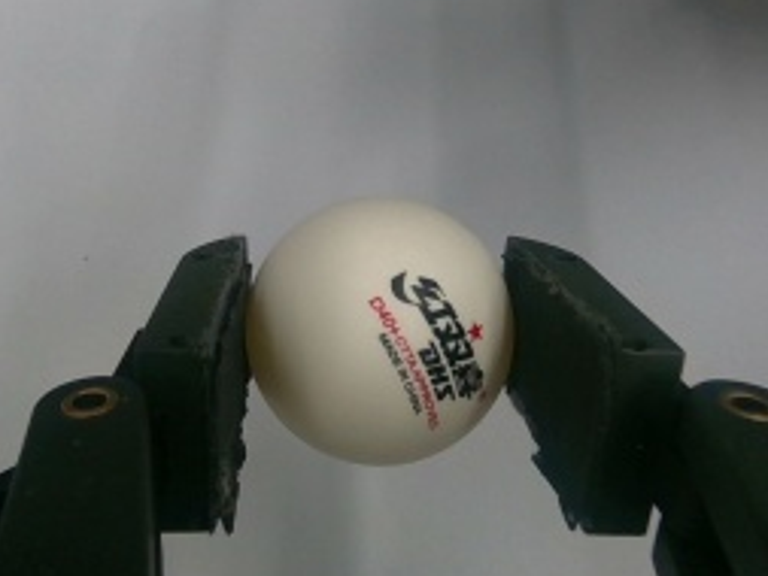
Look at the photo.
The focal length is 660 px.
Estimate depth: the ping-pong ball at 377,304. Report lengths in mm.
73 mm.
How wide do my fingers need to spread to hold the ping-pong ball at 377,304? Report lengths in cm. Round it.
3 cm.
